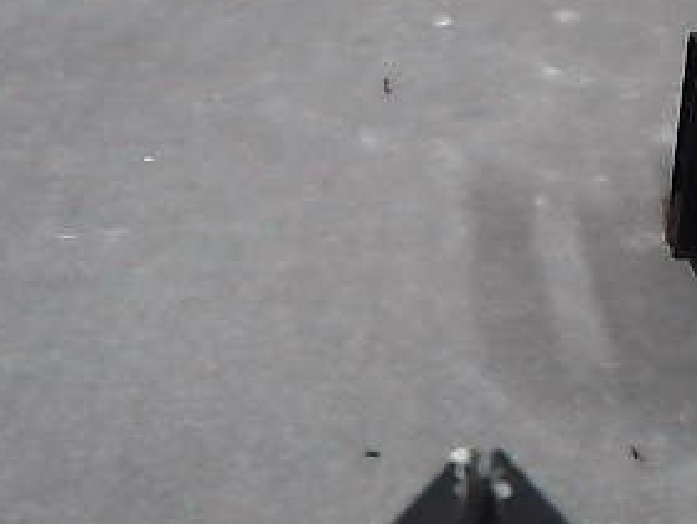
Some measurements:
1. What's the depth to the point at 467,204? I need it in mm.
Approx. 420 mm
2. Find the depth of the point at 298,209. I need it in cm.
Approx. 42.5 cm
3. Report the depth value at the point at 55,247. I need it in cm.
Approx. 41.3 cm
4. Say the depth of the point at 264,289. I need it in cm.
Approx. 38.1 cm
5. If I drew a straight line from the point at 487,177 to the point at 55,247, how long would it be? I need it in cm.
Approx. 16.1 cm
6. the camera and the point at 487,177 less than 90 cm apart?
Yes
